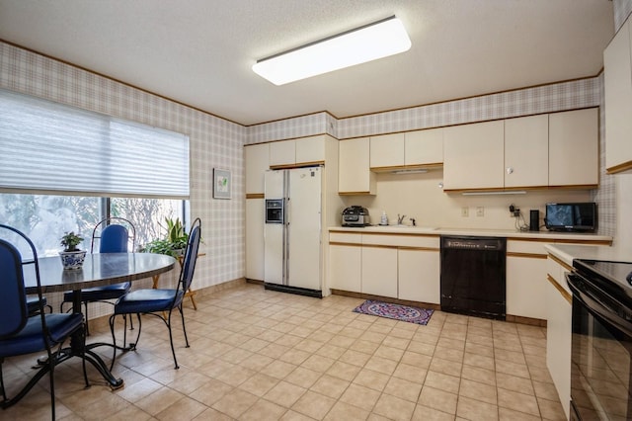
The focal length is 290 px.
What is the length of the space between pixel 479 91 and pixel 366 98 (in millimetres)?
1266

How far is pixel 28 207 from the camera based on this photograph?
2619 millimetres

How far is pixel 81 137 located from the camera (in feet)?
9.43

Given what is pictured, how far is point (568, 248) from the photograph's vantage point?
71.6 inches

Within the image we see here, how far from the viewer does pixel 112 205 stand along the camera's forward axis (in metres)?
3.20

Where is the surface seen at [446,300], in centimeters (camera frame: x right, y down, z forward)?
(149, 103, 334)

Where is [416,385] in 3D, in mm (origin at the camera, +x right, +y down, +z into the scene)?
(677, 1185, 1979)

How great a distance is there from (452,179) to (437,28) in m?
1.86

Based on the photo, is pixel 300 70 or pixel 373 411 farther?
pixel 300 70

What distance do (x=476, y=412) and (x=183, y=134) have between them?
4052 mm

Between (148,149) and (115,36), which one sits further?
(148,149)

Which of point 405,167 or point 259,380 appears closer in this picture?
point 259,380

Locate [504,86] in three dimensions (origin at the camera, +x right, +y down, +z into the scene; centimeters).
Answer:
(207, -136, 321)

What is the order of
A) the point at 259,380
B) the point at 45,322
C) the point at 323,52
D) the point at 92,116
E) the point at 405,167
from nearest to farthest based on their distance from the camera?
1. the point at 45,322
2. the point at 259,380
3. the point at 323,52
4. the point at 92,116
5. the point at 405,167

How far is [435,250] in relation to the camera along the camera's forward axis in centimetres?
342

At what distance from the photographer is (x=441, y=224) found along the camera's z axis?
12.8 feet

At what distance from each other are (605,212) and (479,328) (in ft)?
5.40

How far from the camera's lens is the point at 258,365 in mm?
2252

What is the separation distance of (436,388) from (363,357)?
594 mm

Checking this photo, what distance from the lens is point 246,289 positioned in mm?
4441

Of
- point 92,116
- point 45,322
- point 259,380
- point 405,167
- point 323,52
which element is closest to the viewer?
point 45,322

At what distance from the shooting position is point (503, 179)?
3.34 metres

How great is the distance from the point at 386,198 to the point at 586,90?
94.9 inches
